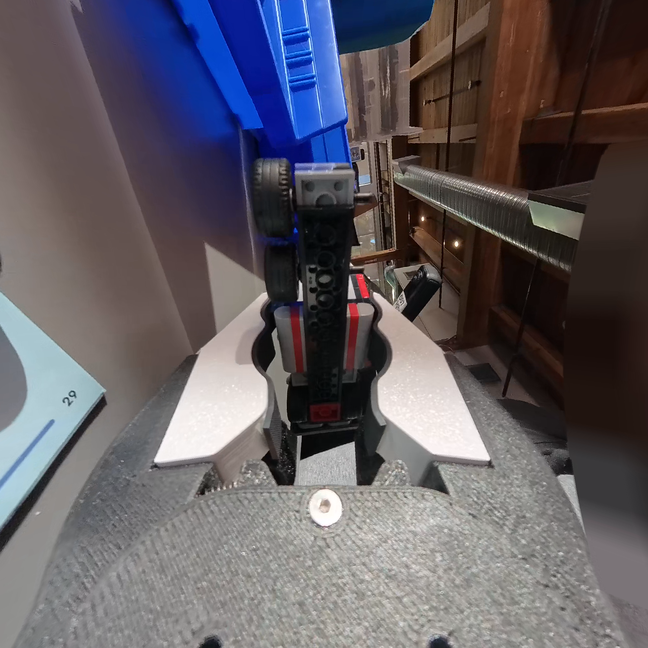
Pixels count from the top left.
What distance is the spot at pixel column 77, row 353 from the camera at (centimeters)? 7.4cm
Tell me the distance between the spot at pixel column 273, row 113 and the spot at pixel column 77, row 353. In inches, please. 9.4in
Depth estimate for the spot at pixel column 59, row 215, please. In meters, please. 0.074m
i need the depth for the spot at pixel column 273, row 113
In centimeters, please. 22.5cm
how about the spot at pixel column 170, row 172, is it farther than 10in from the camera No
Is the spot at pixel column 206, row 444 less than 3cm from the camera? No
